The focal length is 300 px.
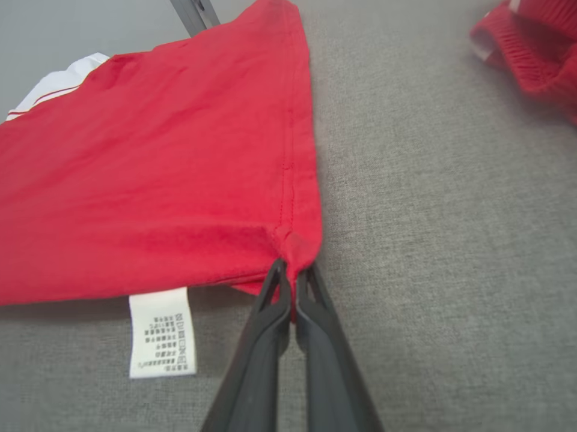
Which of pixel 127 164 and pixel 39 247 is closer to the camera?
pixel 39 247

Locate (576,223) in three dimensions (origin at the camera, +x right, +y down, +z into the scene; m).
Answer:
(0.114, 0.003, 0.114)

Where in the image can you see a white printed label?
[161,333]

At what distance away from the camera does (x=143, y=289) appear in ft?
0.46

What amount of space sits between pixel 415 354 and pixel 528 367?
3.7 cm

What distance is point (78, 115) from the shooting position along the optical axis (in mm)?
268

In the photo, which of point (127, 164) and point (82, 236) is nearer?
point (82, 236)

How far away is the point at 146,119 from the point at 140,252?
0.12m

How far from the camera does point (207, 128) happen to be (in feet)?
0.68

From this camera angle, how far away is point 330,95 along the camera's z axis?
7.89 inches

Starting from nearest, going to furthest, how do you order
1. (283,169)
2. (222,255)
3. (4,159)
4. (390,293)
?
(390,293) → (222,255) → (283,169) → (4,159)

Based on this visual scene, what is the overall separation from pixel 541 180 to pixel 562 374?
0.258ft

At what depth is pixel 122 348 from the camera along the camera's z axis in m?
0.15

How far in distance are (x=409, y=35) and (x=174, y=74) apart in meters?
0.18

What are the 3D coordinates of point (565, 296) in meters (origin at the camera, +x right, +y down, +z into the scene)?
(0.100, 0.029, 0.102)

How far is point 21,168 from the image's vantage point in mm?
241

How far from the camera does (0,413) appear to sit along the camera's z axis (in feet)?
0.49

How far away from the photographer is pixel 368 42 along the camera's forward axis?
0.23 metres
